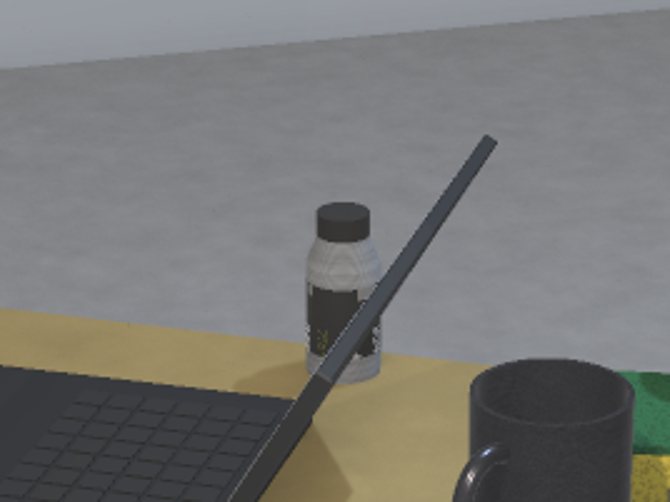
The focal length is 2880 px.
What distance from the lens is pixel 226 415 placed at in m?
1.544

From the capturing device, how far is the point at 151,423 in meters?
1.536

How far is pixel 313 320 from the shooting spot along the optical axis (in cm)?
160.7

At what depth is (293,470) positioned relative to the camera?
151.1 cm
